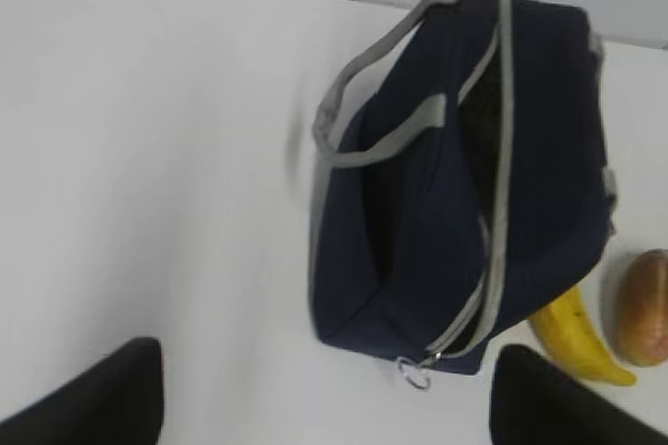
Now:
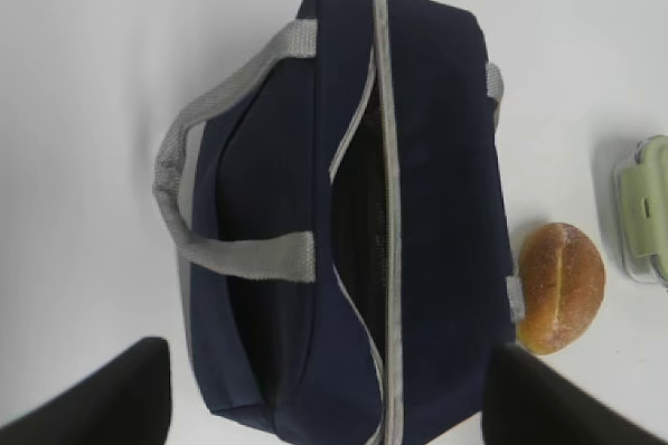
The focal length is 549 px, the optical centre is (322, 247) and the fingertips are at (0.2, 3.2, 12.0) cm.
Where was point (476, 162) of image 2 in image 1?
[579, 87]
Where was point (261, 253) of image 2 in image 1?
[397, 134]
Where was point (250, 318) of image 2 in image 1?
[373, 213]
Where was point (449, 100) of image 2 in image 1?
[555, 48]
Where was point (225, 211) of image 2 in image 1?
[360, 140]
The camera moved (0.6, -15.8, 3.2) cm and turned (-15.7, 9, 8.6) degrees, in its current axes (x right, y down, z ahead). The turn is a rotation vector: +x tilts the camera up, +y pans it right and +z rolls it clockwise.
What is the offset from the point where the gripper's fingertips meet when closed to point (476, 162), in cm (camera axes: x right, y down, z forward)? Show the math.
Same point in image 1: (579, 87)
Lens distortion: small
Without the rotation = (579, 87) rotated by (15.7, -9, -8.6) degrees = (467, -114)
Parallax in y = -114 - 162 = -276 px
Pixels from centre = -114 - 247 = -361 px
Depth = (focal length * move down - pixels from centre * move ahead) / parallax = (549 * (-15.8) - (-361) * 3.2) / (-276) = (-8674.2 - (-1155.2)) / (-276) = -7519 / (-276) = 27.2 cm
Right of the camera = (x - centre x) * depth / focal length = (476 - 322) * 27.2 / 549 = 7.6 cm
Down from the camera = (y - centre y) * depth / focal length = (162 - 247) * 27.2 / 549 = -4.2 cm
Offset = (right, down, depth) - fingertips = (7.6, -4.2, 27.2) - (0.2, 3.2, 12.0) = (7.4, -7.4, 15.2) cm
Between the fingers? no
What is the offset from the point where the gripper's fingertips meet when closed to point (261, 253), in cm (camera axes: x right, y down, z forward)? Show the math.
Same point in image 1: (397, 134)
Lens distortion: small
Without the rotation = (397, 134) rotated by (15.7, -9, -8.6) degrees = (282, -40)
Parallax in y = -40 - 253 = -293 px
Pixels from centre = -40 - 247 = -287 px
Depth = (focal length * move down - pixels from centre * move ahead) / parallax = (549 * (-15.8) - (-287) * 3.2) / (-293) = (-8674.2 - (-918.4)) / (-293) = -7755.8 / (-293) = 26.5 cm
Right of the camera = (x - centre x) * depth / focal length = (261 - 322) * 26.5 / 549 = -2.9 cm
Down from the camera = (y - centre y) * depth / focal length = (253 - 247) * 26.5 / 549 = 0.3 cm
Offset = (right, down, depth) - fingertips = (-2.9, 0.3, 26.5) - (0.2, 3.2, 12.0) = (-3.1, -2.9, 14.5) cm
Between the fingers? no
